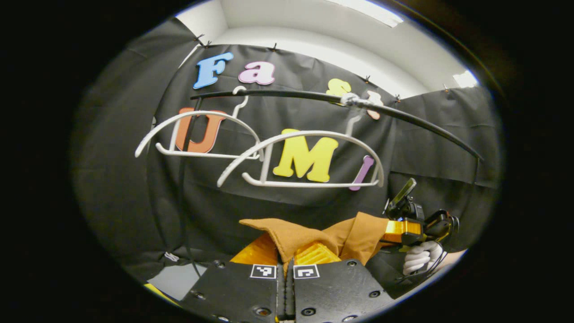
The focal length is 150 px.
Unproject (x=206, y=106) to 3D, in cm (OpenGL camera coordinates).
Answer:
(-44.5, 35.1, -62.3)

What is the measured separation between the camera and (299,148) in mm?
766

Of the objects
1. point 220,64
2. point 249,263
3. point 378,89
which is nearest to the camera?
point 249,263

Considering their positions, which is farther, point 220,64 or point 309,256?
point 220,64

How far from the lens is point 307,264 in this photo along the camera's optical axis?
2.59 inches

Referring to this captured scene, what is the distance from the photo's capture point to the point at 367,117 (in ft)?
2.694

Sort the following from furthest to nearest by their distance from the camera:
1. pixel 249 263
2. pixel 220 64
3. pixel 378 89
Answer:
1. pixel 378 89
2. pixel 220 64
3. pixel 249 263

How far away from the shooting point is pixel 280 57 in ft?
2.190

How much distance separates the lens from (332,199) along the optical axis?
81.5 centimetres

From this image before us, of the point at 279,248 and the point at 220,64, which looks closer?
the point at 279,248

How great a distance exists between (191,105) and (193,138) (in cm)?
21.6

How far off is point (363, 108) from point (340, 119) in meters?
0.653

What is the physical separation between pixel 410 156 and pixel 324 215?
0.761 m

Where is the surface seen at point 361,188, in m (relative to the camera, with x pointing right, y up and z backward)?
(0.462, -0.177, -0.849)

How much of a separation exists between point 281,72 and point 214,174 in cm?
74.6

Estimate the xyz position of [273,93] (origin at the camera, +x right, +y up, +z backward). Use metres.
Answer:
(-0.031, 0.154, -0.244)

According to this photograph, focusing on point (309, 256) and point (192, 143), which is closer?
point (309, 256)

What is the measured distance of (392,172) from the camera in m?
0.838

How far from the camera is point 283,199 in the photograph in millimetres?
756

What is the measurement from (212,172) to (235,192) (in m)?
0.168

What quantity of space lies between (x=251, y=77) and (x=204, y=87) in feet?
0.893

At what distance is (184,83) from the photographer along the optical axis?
0.526 metres

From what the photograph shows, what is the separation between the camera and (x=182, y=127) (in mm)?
600
